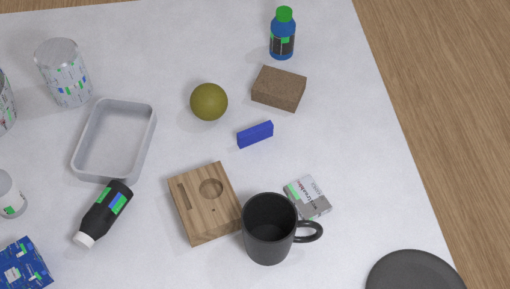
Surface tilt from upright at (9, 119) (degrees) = 9
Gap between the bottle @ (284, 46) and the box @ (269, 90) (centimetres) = 4.9
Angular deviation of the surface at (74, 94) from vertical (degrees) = 0
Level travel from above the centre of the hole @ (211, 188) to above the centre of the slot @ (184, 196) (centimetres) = 4.2
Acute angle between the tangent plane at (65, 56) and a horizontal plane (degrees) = 0
